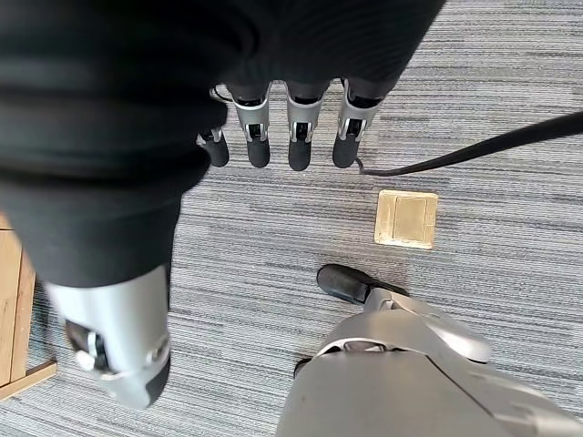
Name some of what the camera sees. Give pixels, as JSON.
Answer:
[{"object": "brass floor plate", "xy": [406, 219]}]

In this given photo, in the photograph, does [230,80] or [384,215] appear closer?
[230,80]

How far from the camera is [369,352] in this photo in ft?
0.635

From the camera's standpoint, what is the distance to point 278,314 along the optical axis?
0.632m

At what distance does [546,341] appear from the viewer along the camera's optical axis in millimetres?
551

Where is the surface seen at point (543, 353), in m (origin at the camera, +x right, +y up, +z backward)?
(0.515, -0.236, -0.553)

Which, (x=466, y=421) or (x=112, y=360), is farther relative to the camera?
(x=466, y=421)

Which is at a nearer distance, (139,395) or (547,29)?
(139,395)

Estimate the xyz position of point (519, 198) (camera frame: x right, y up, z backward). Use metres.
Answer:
(0.460, 0.065, -0.548)

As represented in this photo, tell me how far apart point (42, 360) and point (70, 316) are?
865mm

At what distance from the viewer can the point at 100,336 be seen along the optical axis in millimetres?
64

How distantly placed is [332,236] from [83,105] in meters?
0.581

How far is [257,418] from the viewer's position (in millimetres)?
650

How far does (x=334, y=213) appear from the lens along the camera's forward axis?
1.977 ft

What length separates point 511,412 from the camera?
0.404ft

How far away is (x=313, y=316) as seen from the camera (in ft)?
2.015

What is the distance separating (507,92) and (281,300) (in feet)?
2.009

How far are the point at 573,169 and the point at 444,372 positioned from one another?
62.7 centimetres
